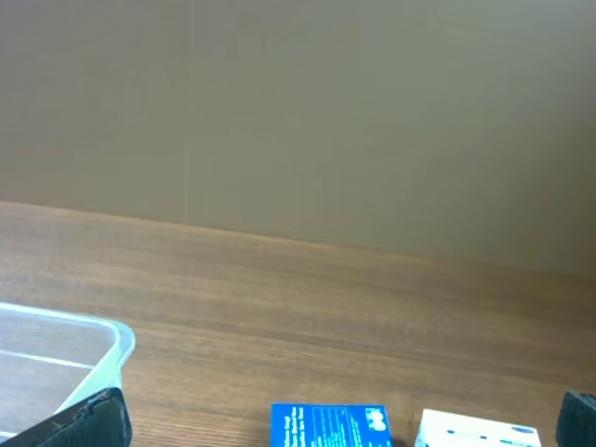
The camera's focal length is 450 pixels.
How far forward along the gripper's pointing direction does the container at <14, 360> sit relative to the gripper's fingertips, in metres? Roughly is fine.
around 0.14 m

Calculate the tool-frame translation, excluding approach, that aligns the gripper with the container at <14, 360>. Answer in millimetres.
left: 208 mm / down: 103 mm

